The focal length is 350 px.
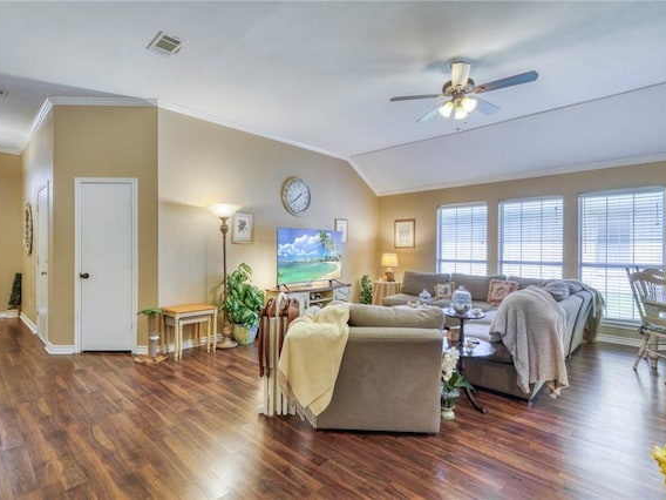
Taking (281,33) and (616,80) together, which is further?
(616,80)

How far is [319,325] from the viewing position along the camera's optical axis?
96.6 inches

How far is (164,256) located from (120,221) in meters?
0.68

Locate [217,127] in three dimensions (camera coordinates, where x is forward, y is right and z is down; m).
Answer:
(4.77, -1.61, -1.69)

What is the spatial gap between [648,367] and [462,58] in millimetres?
3866

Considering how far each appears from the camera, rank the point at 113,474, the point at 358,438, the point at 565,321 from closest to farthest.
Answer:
the point at 113,474
the point at 358,438
the point at 565,321

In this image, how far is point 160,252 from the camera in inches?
164

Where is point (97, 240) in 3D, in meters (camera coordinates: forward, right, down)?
(4.13, -2.86, -0.12)

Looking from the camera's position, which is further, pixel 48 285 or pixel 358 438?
pixel 48 285

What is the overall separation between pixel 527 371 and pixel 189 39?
12.8 ft

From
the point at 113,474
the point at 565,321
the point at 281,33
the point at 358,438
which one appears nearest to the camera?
the point at 113,474

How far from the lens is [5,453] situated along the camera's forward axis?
2129mm

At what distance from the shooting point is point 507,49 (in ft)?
10.1

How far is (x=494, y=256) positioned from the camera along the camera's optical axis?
622 cm

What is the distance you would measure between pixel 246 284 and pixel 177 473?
2912 millimetres

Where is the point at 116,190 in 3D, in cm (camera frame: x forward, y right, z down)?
(414, -264, -72)

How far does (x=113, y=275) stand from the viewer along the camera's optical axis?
414 cm

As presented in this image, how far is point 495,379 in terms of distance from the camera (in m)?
3.17

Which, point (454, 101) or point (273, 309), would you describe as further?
point (454, 101)

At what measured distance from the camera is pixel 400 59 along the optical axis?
127 inches

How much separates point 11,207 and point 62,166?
327 cm

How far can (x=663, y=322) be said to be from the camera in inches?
146

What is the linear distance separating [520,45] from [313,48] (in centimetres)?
175
